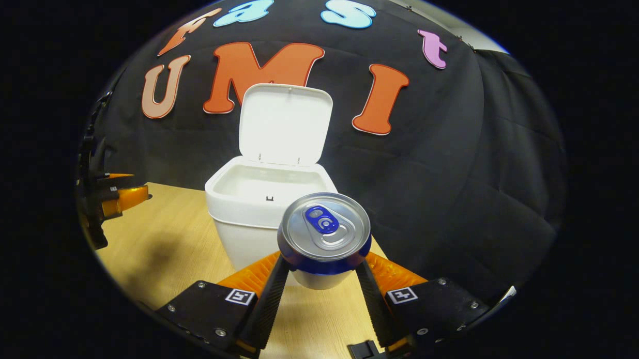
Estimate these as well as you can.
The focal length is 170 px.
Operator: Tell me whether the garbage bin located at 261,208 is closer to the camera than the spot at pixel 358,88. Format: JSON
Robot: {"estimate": true}
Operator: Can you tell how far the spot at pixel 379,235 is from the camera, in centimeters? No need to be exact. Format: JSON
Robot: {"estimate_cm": 72}
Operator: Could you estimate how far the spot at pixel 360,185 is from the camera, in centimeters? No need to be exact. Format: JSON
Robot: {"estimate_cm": 70}
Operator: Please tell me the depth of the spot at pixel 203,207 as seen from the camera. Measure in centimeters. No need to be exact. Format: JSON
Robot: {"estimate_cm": 48}
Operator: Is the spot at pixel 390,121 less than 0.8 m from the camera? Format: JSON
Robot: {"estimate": true}
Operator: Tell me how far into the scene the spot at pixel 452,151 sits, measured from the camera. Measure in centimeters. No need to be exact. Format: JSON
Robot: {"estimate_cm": 49}
